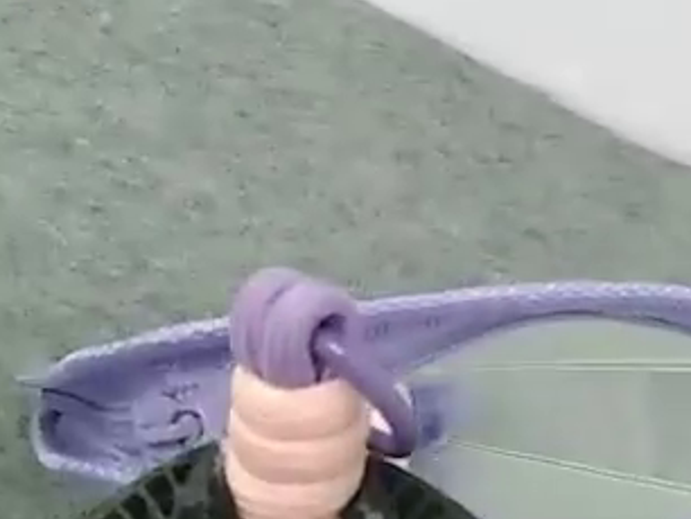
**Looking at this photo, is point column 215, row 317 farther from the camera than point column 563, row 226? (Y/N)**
N.

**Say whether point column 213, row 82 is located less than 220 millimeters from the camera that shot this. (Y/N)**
N.

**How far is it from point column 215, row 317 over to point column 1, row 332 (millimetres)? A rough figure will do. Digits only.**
70

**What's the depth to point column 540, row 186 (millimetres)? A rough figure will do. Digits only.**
438

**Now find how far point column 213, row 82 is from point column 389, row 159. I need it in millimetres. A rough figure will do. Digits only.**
78

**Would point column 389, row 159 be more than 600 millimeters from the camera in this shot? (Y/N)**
N.

